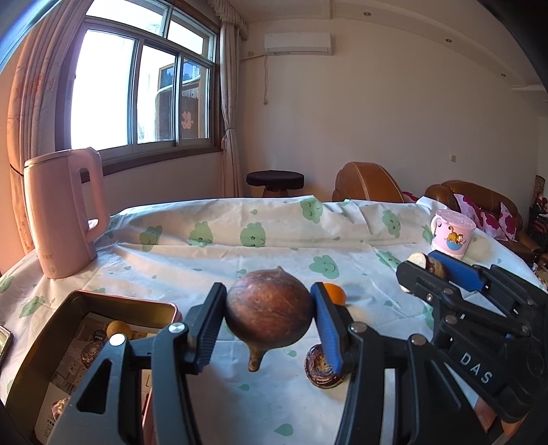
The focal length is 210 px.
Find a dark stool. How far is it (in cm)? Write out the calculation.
Pixel: (275, 180)
Opposite edges: (247, 183), (303, 183)
Span in the image = 303 − 247 = 56 px
Physical span ≈ 56.0 cm
Distance from the camera = focal length × physical span / span in the image = 210 × 56.0 / 56 = 210.0 cm
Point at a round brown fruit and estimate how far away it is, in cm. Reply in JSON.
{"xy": [271, 313], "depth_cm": 9.0}
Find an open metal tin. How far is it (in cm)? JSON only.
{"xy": [123, 300], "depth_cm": 16.2}
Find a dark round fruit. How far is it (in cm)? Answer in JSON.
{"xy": [320, 369], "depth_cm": 13.7}
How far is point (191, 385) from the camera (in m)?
0.133
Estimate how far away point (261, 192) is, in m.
2.351
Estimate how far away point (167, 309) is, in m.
0.165
